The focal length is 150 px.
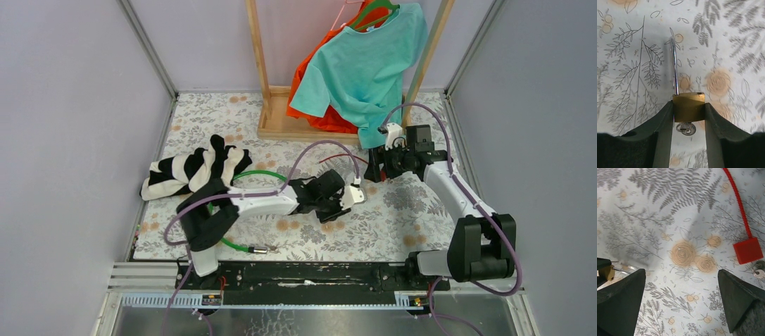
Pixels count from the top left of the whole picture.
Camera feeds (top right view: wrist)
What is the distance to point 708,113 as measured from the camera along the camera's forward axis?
0.371 ft

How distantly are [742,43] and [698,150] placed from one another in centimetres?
13.8

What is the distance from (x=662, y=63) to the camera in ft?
0.547

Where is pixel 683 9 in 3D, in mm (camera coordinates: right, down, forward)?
(3, -75, 152)

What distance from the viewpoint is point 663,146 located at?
0.292 feet

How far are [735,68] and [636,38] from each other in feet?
0.365

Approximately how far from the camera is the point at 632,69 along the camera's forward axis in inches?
6.75

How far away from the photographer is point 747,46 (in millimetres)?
153

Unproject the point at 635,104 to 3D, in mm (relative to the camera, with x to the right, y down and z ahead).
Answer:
(-54, 24, 181)

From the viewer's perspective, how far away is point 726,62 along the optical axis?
0.159 m

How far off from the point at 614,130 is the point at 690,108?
4.41 inches

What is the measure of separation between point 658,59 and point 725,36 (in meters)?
0.075

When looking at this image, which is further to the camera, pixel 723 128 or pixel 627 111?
pixel 627 111

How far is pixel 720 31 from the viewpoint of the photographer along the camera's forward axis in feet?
0.501

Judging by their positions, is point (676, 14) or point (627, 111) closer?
point (676, 14)

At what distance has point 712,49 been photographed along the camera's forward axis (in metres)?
0.158

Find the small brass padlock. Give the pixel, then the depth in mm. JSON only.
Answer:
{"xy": [688, 107], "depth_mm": 137}

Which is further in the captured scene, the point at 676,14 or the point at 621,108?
the point at 621,108
